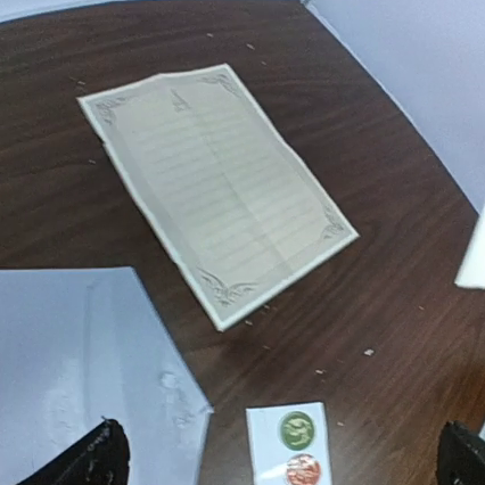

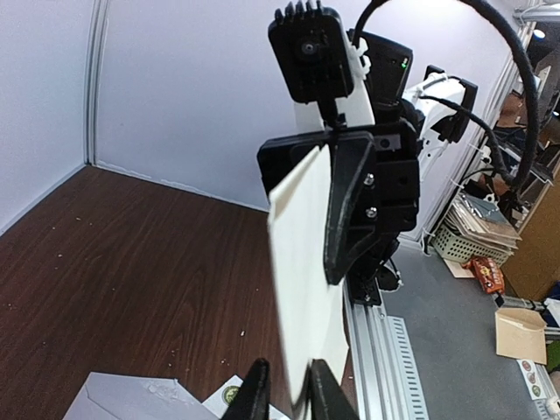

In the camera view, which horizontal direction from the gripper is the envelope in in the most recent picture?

left

